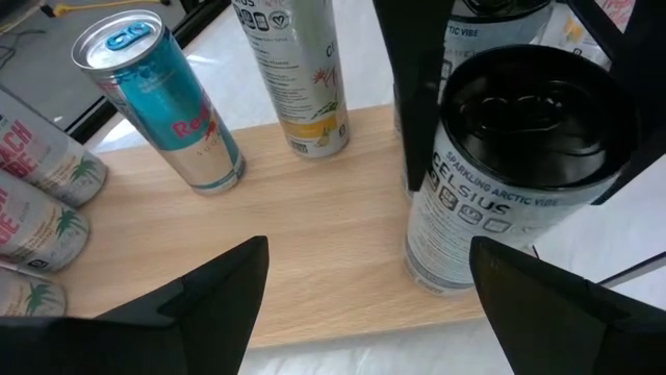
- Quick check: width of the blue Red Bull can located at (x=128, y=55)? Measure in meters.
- About 0.050 m.
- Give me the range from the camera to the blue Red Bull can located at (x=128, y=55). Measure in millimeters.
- About 181 mm.
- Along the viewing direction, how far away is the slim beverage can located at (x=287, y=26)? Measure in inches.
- About 7.3 in.
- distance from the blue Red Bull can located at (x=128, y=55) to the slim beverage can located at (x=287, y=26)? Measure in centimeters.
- About 8.8 cm.
